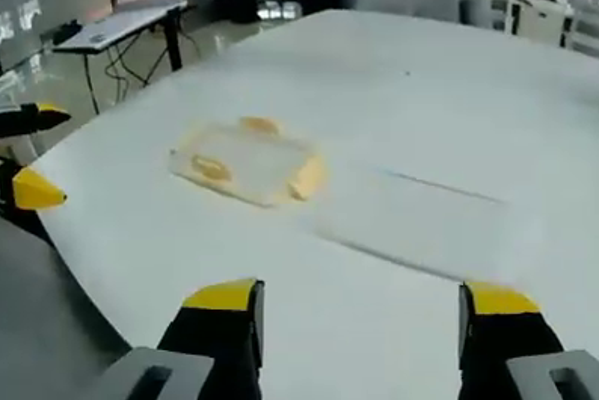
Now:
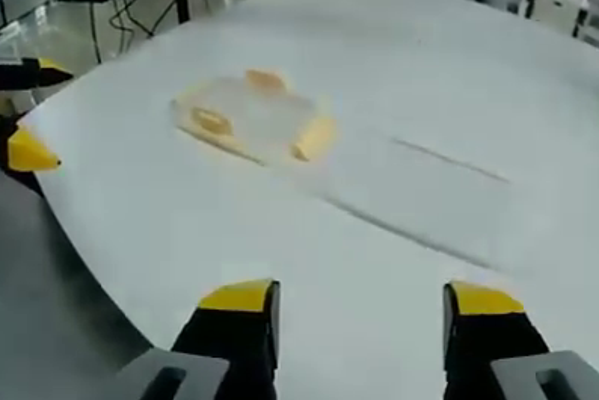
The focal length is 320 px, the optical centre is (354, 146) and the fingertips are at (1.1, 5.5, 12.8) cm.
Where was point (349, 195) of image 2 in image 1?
[347, 230]
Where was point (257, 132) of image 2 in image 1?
[254, 176]
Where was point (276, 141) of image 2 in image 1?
[274, 183]
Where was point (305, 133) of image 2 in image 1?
[301, 174]
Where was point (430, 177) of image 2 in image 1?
[425, 206]
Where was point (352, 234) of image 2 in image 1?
[352, 267]
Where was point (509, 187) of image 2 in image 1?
[503, 208]
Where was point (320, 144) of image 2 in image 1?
[316, 183]
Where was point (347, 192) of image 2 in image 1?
[346, 227]
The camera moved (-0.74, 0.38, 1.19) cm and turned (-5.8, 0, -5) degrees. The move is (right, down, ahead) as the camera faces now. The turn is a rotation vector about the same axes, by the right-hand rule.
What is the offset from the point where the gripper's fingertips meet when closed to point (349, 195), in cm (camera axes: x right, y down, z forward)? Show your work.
Match in image 1: (347, 230)
Lens distortion: small
Without the rotation = (347, 230) rotated by (5.8, 0, 5) degrees = (341, 195)
Disparity in x = 341 - 349 = -8 px, too small to triangulate
Depth by eye ≈ 27.9 cm
Right of the camera = (x - centre x) · depth / focal length = (349 - 354) · 27.9 / 320 = -0.4 cm
Down from the camera = (y - centre y) · depth / focal length = (195 - 146) · 27.9 / 320 = 4.3 cm
Offset = (right, down, depth) - fingertips = (-0.4, 4.3, 27.9) - (1.1, 5.5, 12.8) = (-1.5, -1.2, 15.1) cm
Between the fingers? no
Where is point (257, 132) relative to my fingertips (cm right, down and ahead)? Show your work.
Match in image 1: (254, 176)
Lens distortion: small
Without the rotation = (254, 176) rotated by (5.8, 0, 5) degrees = (253, 135)
Disparity in x = 253 - 257 = -4 px, too small to triangulate
Depth by eye ≈ 33.2 cm
Right of the camera ≈ -10.4 cm
Down from the camera ≈ -1.5 cm
Offset = (right, down, depth) - fingertips = (-10.4, -1.5, 33.2) - (1.1, 5.5, 12.8) = (-11.5, -7.0, 20.4) cm
Between the fingers? no
